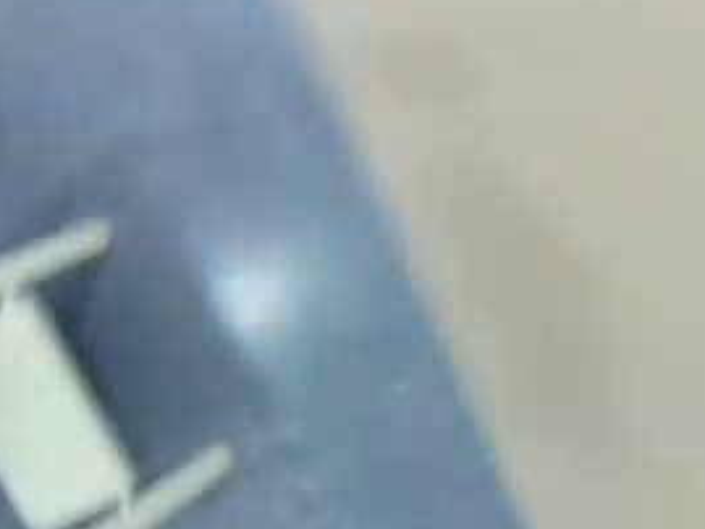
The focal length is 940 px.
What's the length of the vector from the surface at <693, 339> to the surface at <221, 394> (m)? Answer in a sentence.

From the surface at <693, 339> to the surface at <221, 394> it is 1.15 metres.

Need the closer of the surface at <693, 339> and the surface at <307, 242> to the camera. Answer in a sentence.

Measured from the camera, the closer of the surface at <693, 339> and the surface at <307, 242> is the surface at <693, 339>.

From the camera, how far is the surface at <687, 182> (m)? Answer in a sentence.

The z-distance from the camera to the surface at <687, 182> is 0.28 metres.

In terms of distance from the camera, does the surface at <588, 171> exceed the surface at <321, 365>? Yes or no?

no

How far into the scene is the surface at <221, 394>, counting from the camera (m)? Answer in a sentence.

By my estimate, the surface at <221, 394> is 1.38 metres from the camera.

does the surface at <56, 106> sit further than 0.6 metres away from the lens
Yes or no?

yes

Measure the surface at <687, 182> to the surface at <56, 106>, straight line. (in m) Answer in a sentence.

The Euclidean distance from the surface at <687, 182> to the surface at <56, 106> measures 1.21 metres.

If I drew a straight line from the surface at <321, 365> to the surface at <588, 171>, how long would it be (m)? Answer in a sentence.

As the crow flies, the surface at <321, 365> to the surface at <588, 171> is 1.05 metres.

